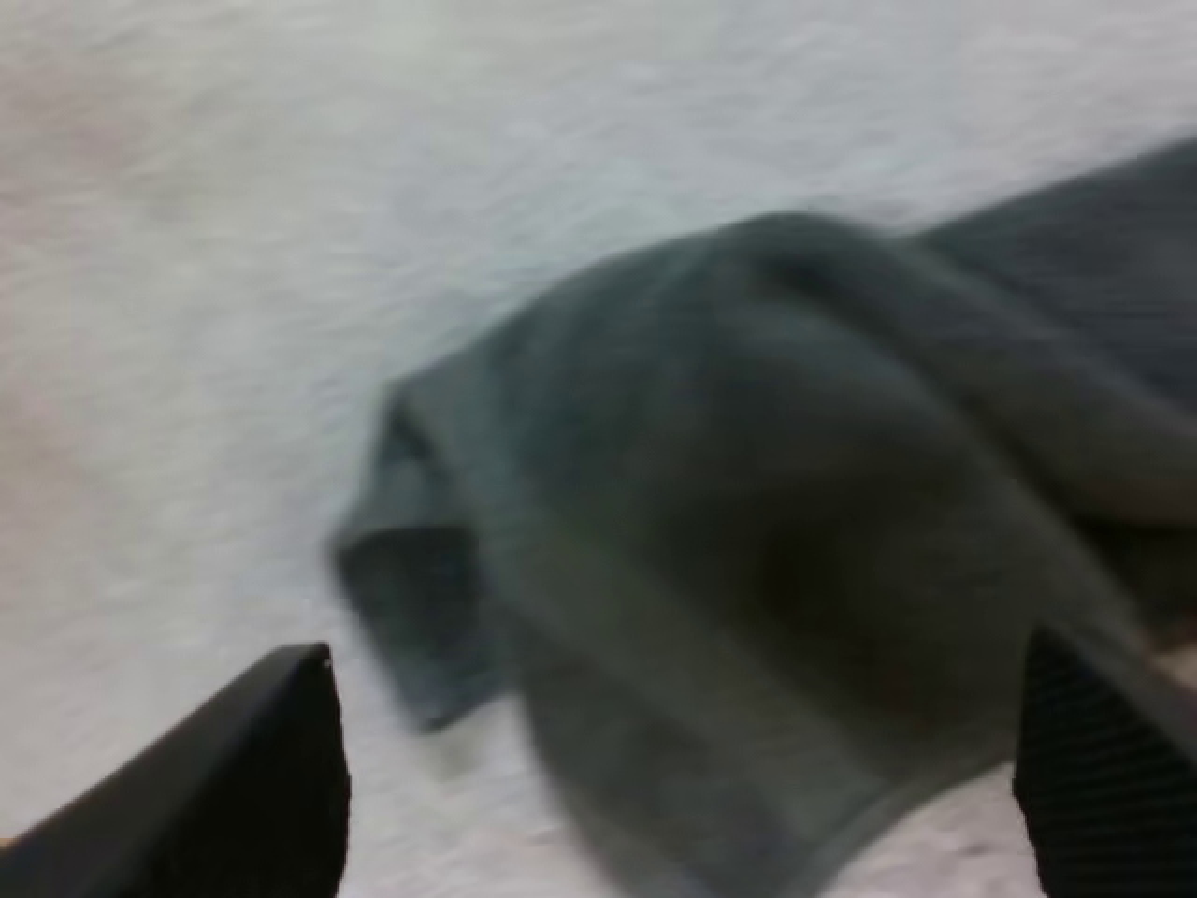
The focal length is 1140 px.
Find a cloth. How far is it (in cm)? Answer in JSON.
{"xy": [754, 504], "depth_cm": 27.9}
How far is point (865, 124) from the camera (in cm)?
29.3
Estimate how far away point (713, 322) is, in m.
0.290
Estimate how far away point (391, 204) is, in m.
0.328
